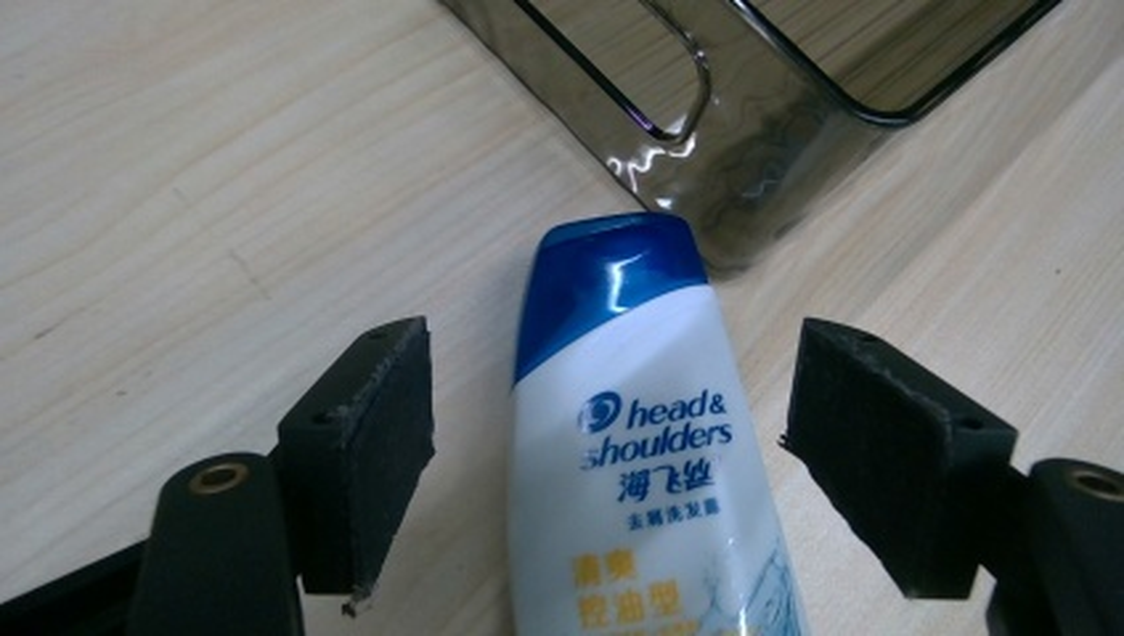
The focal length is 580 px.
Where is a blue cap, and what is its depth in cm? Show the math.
Position in the image: (621, 258)
Endpoints: (524, 311), (688, 225)
Apparent size = √((688 - 524)² + (311 - 225)²) = 185 px
Actual size ≈ 4.7 cm
Depth = focal length × actual size / apparent size = 580 × 4.7 / 185 = 14.7 cm
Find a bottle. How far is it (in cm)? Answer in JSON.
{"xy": [650, 555], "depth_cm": 11.1}
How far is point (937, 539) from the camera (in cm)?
6.9
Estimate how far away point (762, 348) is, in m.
0.17
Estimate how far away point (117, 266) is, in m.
0.15
